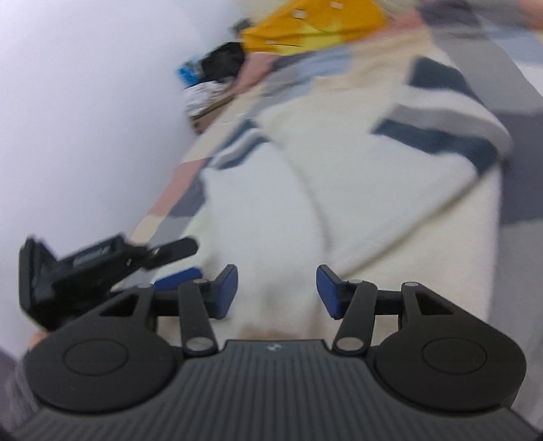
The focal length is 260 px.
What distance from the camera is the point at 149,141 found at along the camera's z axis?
3.896 ft

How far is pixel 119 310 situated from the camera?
2.93 inches

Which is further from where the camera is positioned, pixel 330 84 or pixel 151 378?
pixel 330 84

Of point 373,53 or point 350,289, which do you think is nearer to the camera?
point 350,289

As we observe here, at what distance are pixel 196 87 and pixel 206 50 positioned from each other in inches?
16.75

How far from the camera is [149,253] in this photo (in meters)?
0.20

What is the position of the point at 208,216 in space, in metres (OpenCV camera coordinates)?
(-0.100, -0.006, 0.397)

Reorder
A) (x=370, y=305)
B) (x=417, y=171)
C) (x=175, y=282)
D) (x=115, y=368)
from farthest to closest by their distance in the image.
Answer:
1. (x=175, y=282)
2. (x=417, y=171)
3. (x=370, y=305)
4. (x=115, y=368)

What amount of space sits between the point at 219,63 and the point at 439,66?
1239mm

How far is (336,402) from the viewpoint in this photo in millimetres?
40

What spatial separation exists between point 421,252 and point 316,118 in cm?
32.6

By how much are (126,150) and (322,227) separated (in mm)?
1213

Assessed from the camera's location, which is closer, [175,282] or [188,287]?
[188,287]

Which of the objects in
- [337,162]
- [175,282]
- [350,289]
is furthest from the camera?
[337,162]

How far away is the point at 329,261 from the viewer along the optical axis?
213 millimetres

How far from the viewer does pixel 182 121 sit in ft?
4.29

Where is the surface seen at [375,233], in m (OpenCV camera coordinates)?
(0.087, 0.011, 0.202)

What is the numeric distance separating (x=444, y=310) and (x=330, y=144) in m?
0.31

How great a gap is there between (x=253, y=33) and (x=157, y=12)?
2.393ft

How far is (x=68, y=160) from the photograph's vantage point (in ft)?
2.88

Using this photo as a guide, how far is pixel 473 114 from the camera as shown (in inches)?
7.12

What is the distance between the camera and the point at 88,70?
855 mm

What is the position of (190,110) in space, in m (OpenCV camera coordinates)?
(-0.444, -0.594, 1.253)
